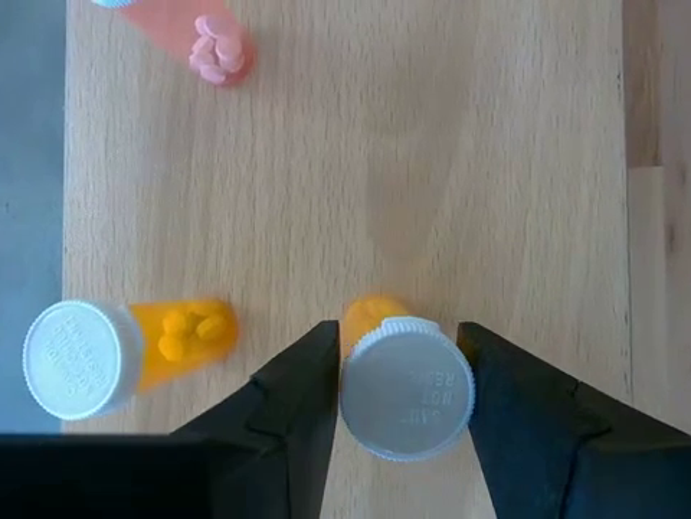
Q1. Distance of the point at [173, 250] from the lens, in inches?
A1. 6 inches

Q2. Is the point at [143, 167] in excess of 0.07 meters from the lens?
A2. Yes

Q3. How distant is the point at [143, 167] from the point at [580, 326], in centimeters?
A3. 16 centimeters

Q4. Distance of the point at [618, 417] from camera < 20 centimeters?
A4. Yes

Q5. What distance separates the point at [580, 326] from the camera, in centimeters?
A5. 15 centimeters

